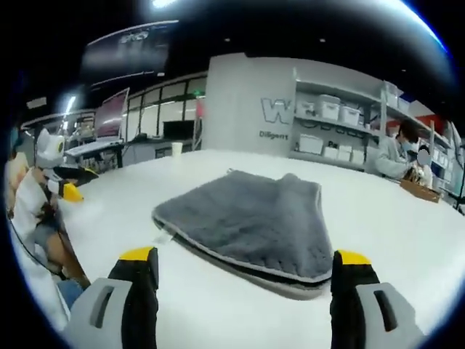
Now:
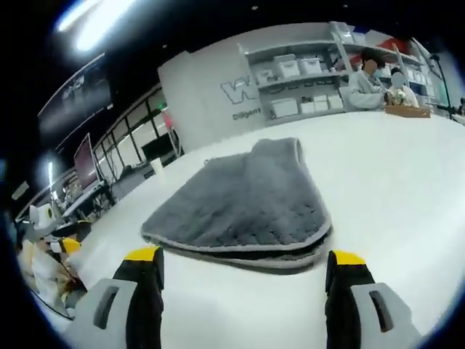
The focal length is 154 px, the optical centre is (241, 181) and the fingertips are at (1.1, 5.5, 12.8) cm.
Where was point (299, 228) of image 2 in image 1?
[312, 267]
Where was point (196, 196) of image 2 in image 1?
[220, 203]
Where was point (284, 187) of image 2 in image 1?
[305, 227]
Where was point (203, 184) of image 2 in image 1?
[227, 193]
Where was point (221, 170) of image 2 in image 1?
[246, 186]
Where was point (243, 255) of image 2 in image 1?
[265, 276]
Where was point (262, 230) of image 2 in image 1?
[287, 260]
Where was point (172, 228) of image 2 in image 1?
[193, 226]
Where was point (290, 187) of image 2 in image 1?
[310, 229]
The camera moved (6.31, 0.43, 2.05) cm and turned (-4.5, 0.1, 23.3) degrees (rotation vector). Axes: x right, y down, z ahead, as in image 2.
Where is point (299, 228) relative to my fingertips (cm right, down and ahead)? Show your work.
Match in image 1: (312, 267)
Lens distortion: too large to triangulate
Depth by eye ≈ 13.6 cm
Right of the camera ≈ 5.6 cm
Down from the camera ≈ 4.5 cm
Offset = (right, down, depth) − fingertips = (5.6, 4.5, 13.6) − (1.1, 5.5, 12.8) = (4.5, -1.0, 0.8) cm
Would the fingertips close on that exact spot? maybe
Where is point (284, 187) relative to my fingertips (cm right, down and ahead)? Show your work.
Match in image 1: (305, 227)
Lens distortion: too large to triangulate
Depth by eye ≈ 20.2 cm
Right of the camera ≈ 5.8 cm
Down from the camera ≈ 0.8 cm
Offset = (right, down, depth) − fingertips = (5.8, 0.8, 20.2) − (1.1, 5.5, 12.8) = (4.7, -4.7, 7.4) cm
Would the fingertips close on that exact spot? no
